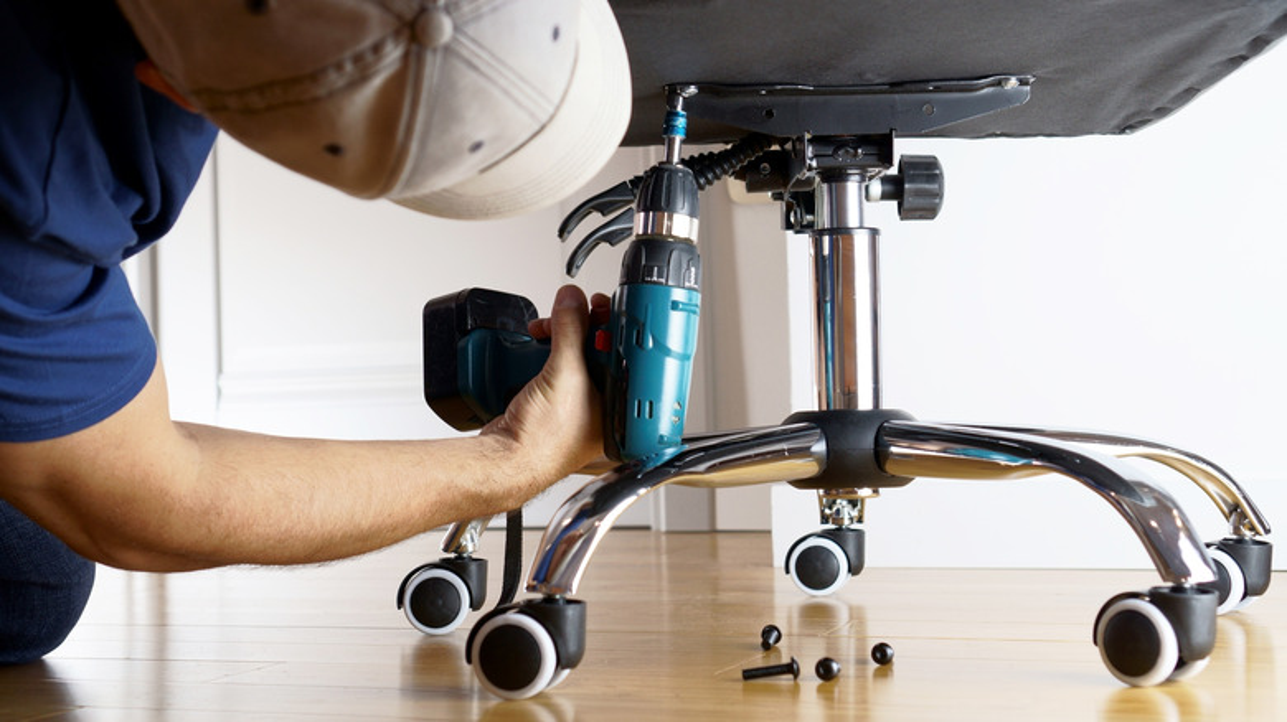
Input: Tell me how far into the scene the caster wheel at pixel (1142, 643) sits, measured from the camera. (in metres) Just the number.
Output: 1.112
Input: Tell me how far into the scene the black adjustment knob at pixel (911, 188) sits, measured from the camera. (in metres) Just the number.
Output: 1.417
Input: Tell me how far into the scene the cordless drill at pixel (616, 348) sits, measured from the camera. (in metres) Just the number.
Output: 1.202
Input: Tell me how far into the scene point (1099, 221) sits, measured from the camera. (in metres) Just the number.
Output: 1.796
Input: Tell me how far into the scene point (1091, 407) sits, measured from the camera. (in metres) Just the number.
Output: 1.801
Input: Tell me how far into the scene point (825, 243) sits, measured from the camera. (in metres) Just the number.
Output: 1.408
